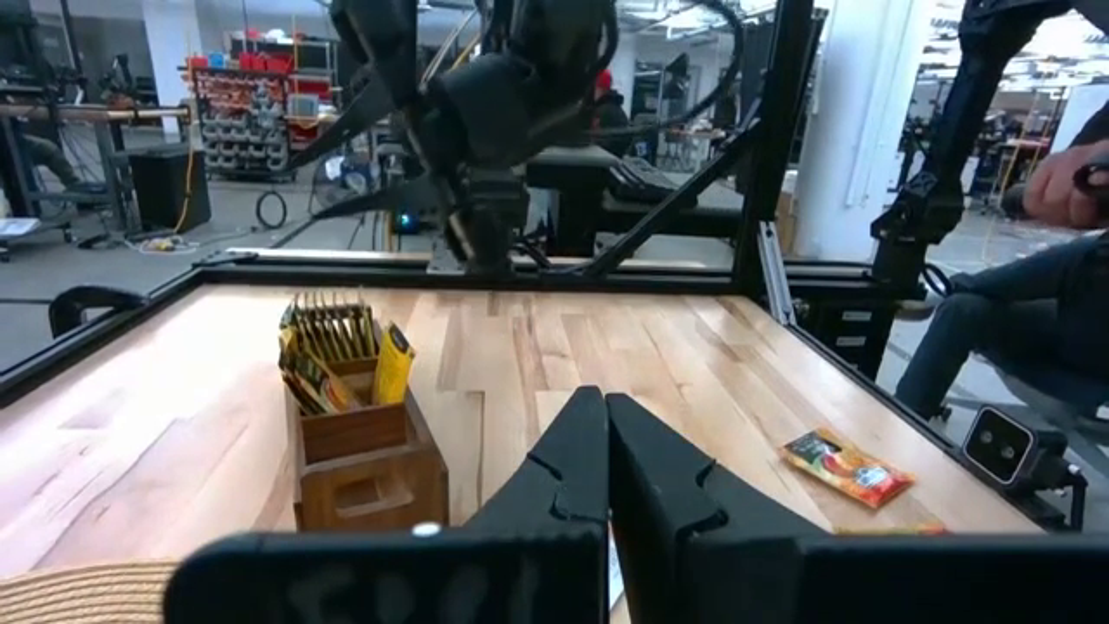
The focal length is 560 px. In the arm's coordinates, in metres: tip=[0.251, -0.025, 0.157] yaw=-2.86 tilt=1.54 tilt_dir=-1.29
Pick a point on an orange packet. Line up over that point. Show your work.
Orange packet: at (822, 453)
Spot straight below the gripper: below the picture
Error right in the picture ~ 0.230 m
Error up in the picture ~ 0.317 m
Picture right, in the arm's axes = (cos(yaw), sin(yaw)) = (cos(-2.86), sin(-2.86)) = (-0.961, -0.278)
Picture up, in the arm's axes = (-sin(yaw), cos(yaw)) = (0.278, -0.961)
Move = error right * picture right + error up * picture up = 0.230 * (-0.961, -0.278) + 0.317 * (0.278, -0.961) = (-0.133, -0.369) m
Target = tip + move = (0.251, -0.025) + (-0.133, -0.369) = (0.118, -0.394) m
Length of the move = sqrt((-0.133)**2 + (-0.369)**2) = 0.392 m
Lined up before the move (within 0.02 m)? 0.392 >= 0.02, so no
